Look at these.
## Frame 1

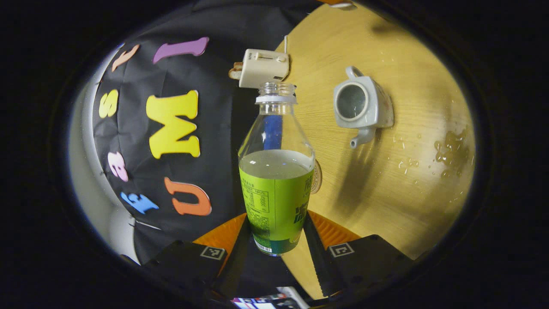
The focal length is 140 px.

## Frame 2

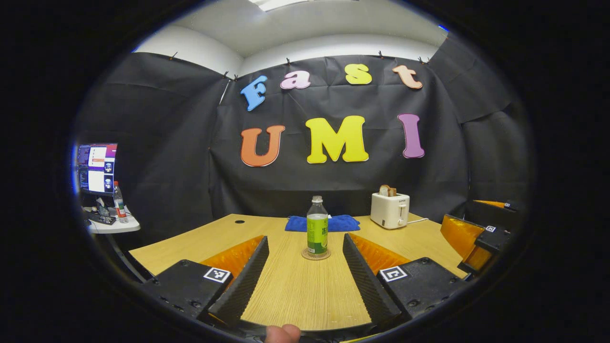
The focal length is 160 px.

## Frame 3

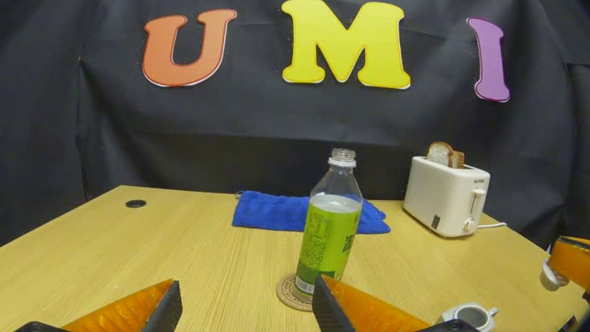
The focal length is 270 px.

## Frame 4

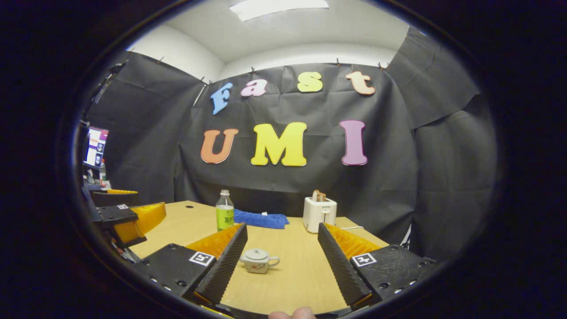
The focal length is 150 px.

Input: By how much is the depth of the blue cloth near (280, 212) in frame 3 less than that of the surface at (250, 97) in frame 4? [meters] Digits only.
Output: 0.549
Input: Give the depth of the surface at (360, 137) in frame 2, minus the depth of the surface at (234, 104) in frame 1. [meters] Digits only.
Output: 0.225
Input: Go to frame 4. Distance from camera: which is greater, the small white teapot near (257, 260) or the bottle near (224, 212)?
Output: bottle
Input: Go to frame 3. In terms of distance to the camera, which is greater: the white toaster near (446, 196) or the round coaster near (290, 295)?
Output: white toaster
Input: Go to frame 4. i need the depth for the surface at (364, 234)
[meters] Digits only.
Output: 0.551
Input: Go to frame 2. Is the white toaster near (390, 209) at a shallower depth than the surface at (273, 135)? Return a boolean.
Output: true
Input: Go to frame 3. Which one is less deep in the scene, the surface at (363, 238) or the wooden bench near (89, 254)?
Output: wooden bench near (89, 254)
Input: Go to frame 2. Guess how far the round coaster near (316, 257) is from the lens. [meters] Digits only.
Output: 0.360
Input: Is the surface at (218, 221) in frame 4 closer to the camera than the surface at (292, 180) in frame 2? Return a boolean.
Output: true
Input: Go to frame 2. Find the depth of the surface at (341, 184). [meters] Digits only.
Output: 0.766
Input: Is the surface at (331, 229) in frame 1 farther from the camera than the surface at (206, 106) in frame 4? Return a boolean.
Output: false
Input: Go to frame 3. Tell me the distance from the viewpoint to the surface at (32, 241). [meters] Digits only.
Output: 0.267
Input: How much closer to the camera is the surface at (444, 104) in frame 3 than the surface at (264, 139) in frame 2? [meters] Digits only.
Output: 0.247
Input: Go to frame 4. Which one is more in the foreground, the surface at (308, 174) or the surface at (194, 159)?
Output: surface at (308, 174)
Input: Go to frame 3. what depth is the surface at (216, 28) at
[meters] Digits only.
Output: 0.626
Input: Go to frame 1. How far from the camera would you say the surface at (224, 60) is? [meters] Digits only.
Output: 0.444
